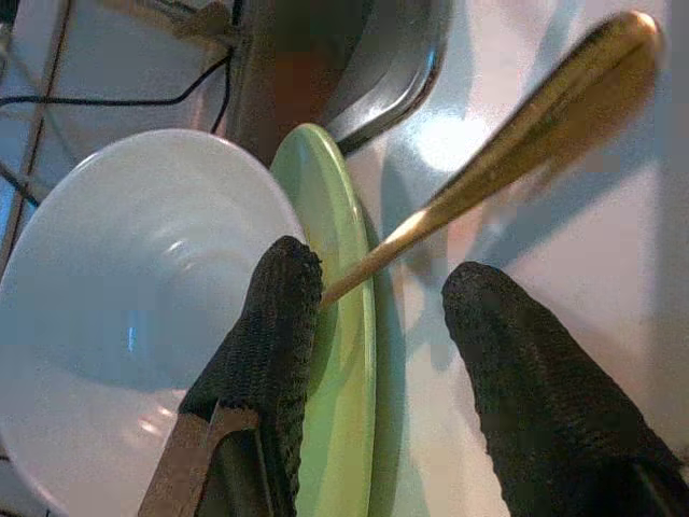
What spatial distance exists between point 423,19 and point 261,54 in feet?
1.36

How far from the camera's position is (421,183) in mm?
148

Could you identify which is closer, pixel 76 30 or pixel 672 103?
pixel 672 103

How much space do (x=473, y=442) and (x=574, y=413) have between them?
0.05 m

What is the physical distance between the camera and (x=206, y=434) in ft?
0.20

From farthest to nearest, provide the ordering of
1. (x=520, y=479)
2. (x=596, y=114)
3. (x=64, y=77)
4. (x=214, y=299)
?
(x=64, y=77) > (x=214, y=299) > (x=596, y=114) > (x=520, y=479)

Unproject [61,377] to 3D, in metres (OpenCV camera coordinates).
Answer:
(-0.135, 0.053, 0.206)

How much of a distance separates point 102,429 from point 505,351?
0.20m

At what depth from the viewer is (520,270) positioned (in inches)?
4.28

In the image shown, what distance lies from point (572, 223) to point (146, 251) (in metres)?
0.18

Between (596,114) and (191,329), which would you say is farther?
(191,329)

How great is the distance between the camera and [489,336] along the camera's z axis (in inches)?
3.18

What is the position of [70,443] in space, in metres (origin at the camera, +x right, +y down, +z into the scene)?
(-0.123, 0.079, 0.195)

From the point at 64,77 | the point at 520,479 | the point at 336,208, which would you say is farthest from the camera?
the point at 64,77

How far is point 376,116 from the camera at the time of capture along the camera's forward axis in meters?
0.17

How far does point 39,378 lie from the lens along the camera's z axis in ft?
0.66

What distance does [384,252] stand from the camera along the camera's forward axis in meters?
0.12

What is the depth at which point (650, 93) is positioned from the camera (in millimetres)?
90

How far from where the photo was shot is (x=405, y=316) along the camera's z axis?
139 mm

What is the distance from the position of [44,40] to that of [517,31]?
0.57 metres

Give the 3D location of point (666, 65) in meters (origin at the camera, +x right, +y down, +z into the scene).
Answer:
(0.067, -0.042, 0.090)

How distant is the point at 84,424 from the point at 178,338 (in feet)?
0.18

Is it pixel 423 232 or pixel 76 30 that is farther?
pixel 76 30
